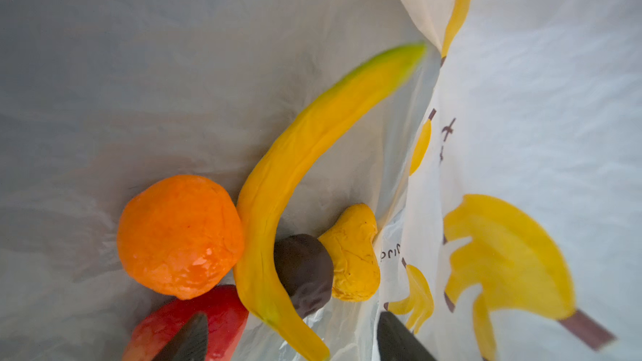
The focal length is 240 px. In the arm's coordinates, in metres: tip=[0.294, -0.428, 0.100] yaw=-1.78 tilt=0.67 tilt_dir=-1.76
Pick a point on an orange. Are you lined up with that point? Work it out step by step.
Orange: pixel (179, 236)
Going straight down, the gripper lands at: (234, 266)
Offset right in the image ≈ -0.022 m
Offset up in the image ≈ 0.025 m
Image right, in the arm's axes = (cos(yaw), sin(yaw)) = (cos(-1.78), sin(-1.78)) = (-0.208, -0.978)
Image up, in the arm's axes = (-sin(yaw), cos(yaw)) = (0.978, -0.208)
Move = offset right × image right + offset up × image up = -0.022 × (-0.208, -0.978) + 0.025 × (0.978, -0.208) = (0.029, 0.016) m
Target = tip + move = (0.294, -0.428) + (0.029, 0.016) = (0.323, -0.412) m
Length of the move = √(0.029² + 0.016²) = 0.033 m
Lined up (within 0.02 m)? 0.033 ≥ 0.02, so no
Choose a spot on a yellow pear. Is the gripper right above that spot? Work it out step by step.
Yellow pear: pixel (356, 252)
Going straight down, the gripper lands at: (234, 266)
Offset right in the image ≈ 0.101 m
Offset up in the image ≈ -0.040 m, after correcting for the viewing angle (in raw pixels, the point is above the landing spot)
Image right, in the arm's axes = (cos(yaw), sin(yaw)) = (cos(-1.78), sin(-1.78)) = (-0.208, -0.978)
Image up, in the arm's axes = (-sin(yaw), cos(yaw)) = (0.978, -0.208)
Move = offset right × image right + offset up × image up = 0.101 × (-0.208, -0.978) + (-0.040) × (0.978, -0.208) = (-0.060, -0.090) m
Target = tip + move = (0.294, -0.428) + (-0.060, -0.090) = (0.234, -0.518) m
Length of the move = √((-0.060)² + (-0.090)²) = 0.108 m
Lined up (within 0.02 m)? 0.108 ≥ 0.02, so no
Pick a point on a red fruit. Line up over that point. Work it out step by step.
Red fruit: pixel (227, 320)
Going straight down, the gripper lands at: (234, 266)
Offset right in the image ≈ -0.007 m
Offset up in the image ≈ -0.033 m
Image right, in the arm's axes = (cos(yaw), sin(yaw)) = (cos(-1.78), sin(-1.78)) = (-0.208, -0.978)
Image up, in the arm's axes = (-sin(yaw), cos(yaw)) = (0.978, -0.208)
Move = offset right × image right + offset up × image up = -0.007 × (-0.208, -0.978) + (-0.033) × (0.978, -0.208) = (-0.031, 0.014) m
Target = tip + move = (0.294, -0.428) + (-0.031, 0.014) = (0.263, -0.414) m
Length of the move = √((-0.031)² + 0.014²) = 0.034 m
Lined up already (within 0.02 m)? 0.034 ≥ 0.02, so no
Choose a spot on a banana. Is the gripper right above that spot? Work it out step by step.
Banana: pixel (286, 191)
Going straight down, the gripper lands at: (234, 266)
Offset right in the image ≈ 0.041 m
Offset up in the image ≈ 0.025 m
Image right, in the arm's axes = (cos(yaw), sin(yaw)) = (cos(-1.78), sin(-1.78)) = (-0.208, -0.978)
Image up, in the arm's axes = (-sin(yaw), cos(yaw)) = (0.978, -0.208)
Move = offset right × image right + offset up × image up = 0.041 × (-0.208, -0.978) + 0.025 × (0.978, -0.208) = (0.016, -0.045) m
Target = tip + move = (0.294, -0.428) + (0.016, -0.045) = (0.310, -0.473) m
Length of the move = √(0.016² + (-0.045)²) = 0.048 m
Lined up (within 0.02 m)? 0.048 ≥ 0.02, so no
